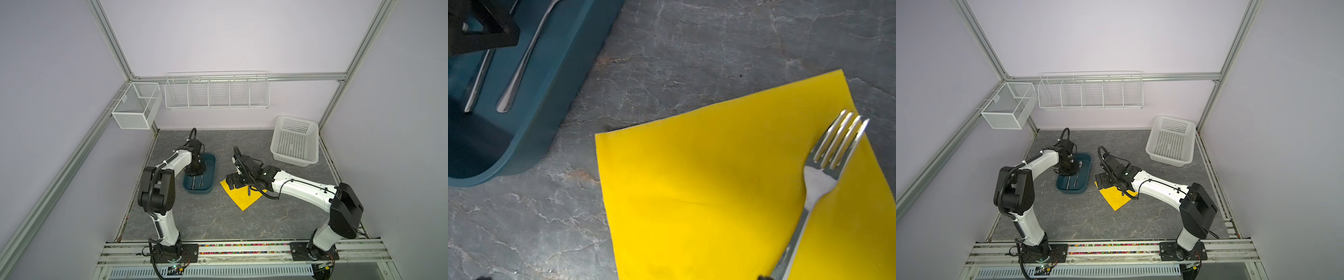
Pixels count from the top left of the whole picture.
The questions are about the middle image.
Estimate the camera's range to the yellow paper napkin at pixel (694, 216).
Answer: Somewhere near 22 centimetres.
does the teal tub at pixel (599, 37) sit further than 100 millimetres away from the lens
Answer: Yes.
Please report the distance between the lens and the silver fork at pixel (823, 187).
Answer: About 22 centimetres.
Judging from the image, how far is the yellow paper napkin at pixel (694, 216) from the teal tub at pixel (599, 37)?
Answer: Somewhere around 16 centimetres.
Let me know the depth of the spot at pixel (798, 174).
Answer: It's roughly 22 centimetres from the lens.
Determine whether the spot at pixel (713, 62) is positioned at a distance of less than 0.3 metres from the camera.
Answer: Yes.
